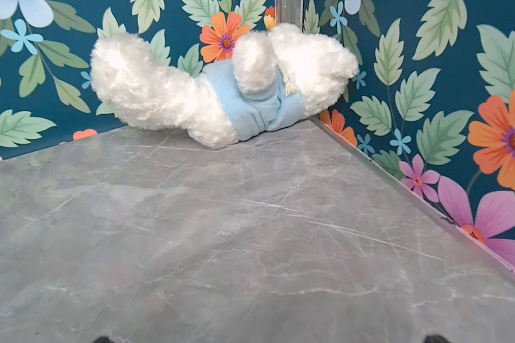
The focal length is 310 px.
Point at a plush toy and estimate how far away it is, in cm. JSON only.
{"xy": [285, 74], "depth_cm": 36.1}
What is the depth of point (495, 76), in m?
0.279
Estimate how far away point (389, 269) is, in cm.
26.2
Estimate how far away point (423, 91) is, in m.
0.342
